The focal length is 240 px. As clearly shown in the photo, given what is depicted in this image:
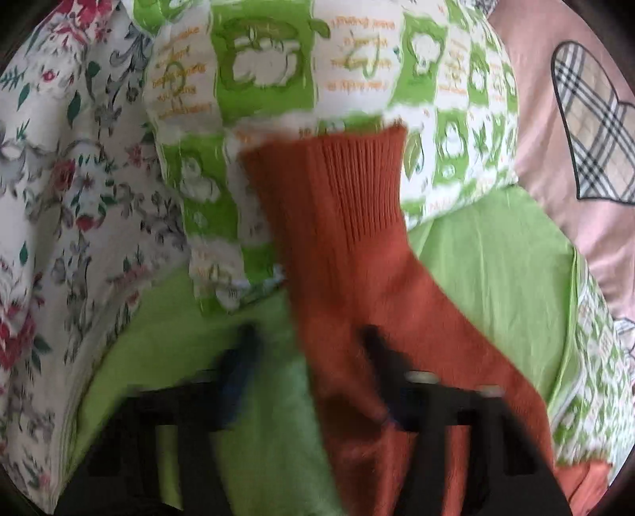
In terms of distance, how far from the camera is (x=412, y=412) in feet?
0.198

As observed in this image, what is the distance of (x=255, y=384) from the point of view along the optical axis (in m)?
0.104

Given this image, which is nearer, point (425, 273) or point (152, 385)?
point (152, 385)

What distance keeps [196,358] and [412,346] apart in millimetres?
114

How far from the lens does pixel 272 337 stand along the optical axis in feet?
0.371

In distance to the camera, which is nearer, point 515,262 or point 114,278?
point 114,278

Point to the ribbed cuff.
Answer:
(349,238)

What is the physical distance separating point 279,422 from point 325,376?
3.2cm

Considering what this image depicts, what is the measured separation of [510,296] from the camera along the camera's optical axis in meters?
0.157

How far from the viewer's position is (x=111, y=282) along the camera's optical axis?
3.60 inches

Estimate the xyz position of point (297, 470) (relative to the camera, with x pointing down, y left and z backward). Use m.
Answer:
(0.096, 0.007, -0.086)

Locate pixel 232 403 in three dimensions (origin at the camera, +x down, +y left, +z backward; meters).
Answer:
(0.046, 0.027, -0.070)

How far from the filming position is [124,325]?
0.101 metres

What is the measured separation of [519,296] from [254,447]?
22.8 cm

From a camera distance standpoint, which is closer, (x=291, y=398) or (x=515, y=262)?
(x=291, y=398)

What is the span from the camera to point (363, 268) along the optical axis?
0.332ft

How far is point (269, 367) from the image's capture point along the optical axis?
0.356 ft
